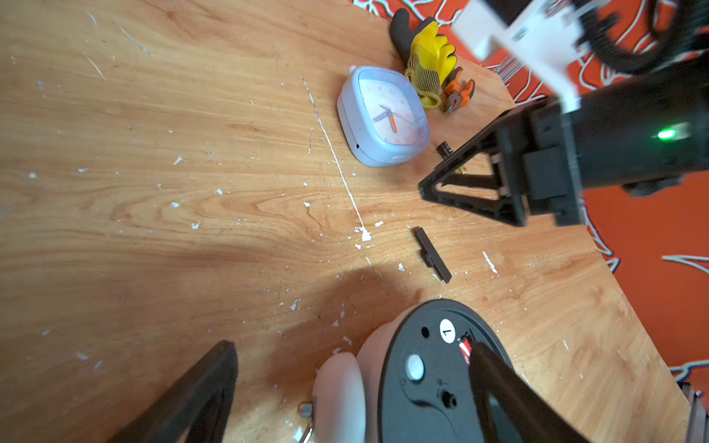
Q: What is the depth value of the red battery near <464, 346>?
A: Roughly 16.2 centimeters.
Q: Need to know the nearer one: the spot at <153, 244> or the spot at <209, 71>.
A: The spot at <153, 244>.
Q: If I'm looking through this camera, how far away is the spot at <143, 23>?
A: About 19.8 centimeters from the camera.
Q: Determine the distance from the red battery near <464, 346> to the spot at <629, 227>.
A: My estimate is 59.9 centimeters.
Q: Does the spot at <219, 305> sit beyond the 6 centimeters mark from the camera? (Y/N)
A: Y
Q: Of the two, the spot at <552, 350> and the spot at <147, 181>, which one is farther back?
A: The spot at <552, 350> is deeper.
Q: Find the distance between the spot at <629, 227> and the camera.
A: 50.8 centimeters.
